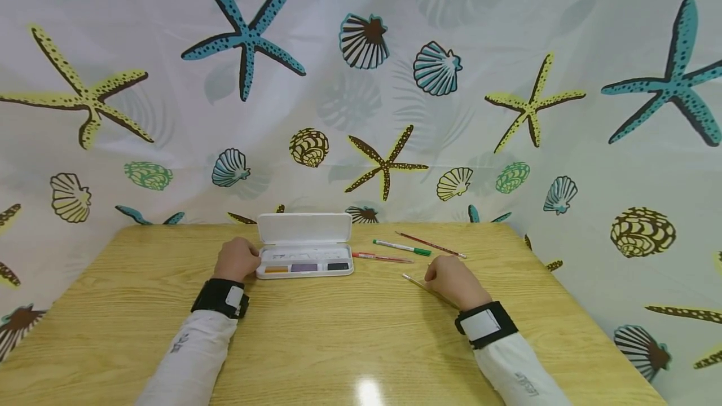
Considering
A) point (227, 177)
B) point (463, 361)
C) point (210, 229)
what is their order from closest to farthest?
point (463, 361) < point (227, 177) < point (210, 229)

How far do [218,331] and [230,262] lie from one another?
11.8 centimetres

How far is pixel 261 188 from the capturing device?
0.65 meters

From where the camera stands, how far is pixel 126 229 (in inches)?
26.20

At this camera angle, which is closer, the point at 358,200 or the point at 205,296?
the point at 205,296

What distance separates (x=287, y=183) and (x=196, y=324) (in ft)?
1.16

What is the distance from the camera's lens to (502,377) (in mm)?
373

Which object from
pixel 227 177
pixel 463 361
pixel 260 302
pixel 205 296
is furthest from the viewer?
pixel 227 177

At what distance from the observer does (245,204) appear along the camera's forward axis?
2.208ft

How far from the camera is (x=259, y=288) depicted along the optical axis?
0.55m

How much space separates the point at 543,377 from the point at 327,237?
449 mm

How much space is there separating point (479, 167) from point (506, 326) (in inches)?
16.05

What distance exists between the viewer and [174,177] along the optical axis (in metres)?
0.61

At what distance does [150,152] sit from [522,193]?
852 mm

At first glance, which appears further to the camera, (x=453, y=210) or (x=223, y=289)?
(x=453, y=210)

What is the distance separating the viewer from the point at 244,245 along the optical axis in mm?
527

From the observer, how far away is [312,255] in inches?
24.87

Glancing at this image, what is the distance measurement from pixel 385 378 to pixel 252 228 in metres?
0.47

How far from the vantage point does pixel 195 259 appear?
1.998ft

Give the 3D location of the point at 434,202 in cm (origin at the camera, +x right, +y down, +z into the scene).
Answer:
(19.5, 0.0, 73.1)

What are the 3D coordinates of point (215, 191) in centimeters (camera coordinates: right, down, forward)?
(-32.7, -2.8, 64.3)

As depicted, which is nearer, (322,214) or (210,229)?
(322,214)

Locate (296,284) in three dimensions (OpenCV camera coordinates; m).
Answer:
(-0.126, 0.182, 0.570)
